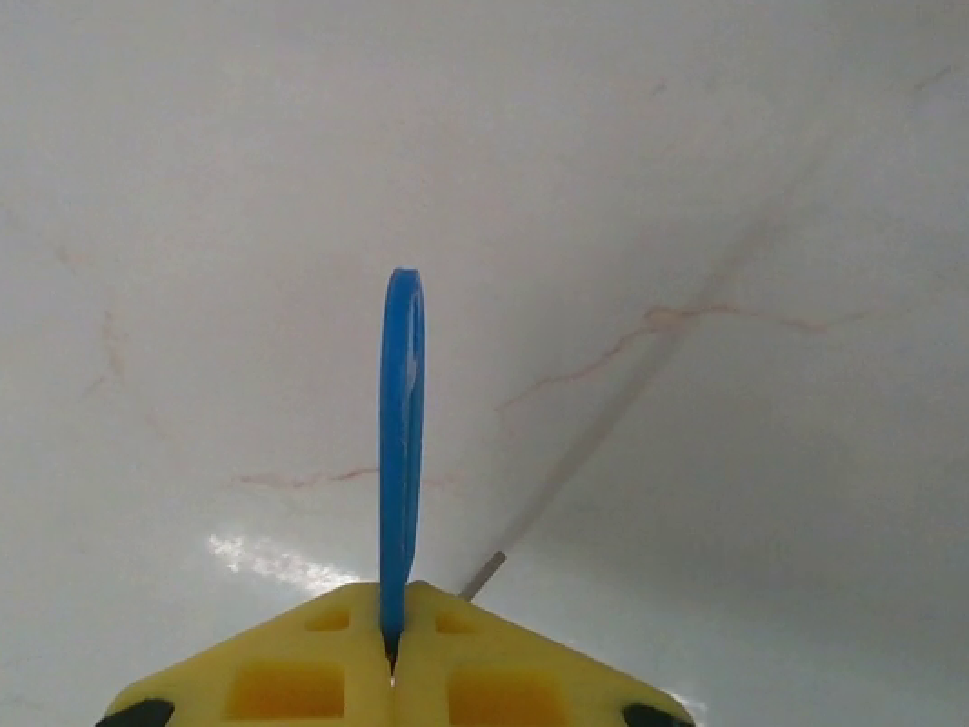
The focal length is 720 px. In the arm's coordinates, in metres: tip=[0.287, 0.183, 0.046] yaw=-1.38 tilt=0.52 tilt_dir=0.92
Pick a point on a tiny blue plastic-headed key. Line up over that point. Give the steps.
Tiny blue plastic-headed key: at (393, 462)
Where the gripper would land: (467, 540)
Error right in the picture ≈ 0.004 m
Error up in the picture ≈ 0.025 m
Picture right, in the arm's axes = (cos(yaw), sin(yaw)) = (cos(-1.38), sin(-1.38)) = (0.190, -0.982)
Picture up, in the arm's axes = (-sin(yaw), cos(yaw)) = (0.982, 0.190)
Move = error right × picture right + error up × picture up = 0.004 × (0.190, -0.982) + 0.025 × (0.982, 0.190) = (0.025, 0.001) m
New position = tip + move = (0.287, 0.183) + (0.025, 0.001) = (0.312, 0.184) m
Distance to move = √(0.025² + 0.001²) = 0.025 m
Lined up to begin with (within 0.02 m)? 0.025 ≥ 0.02, so no
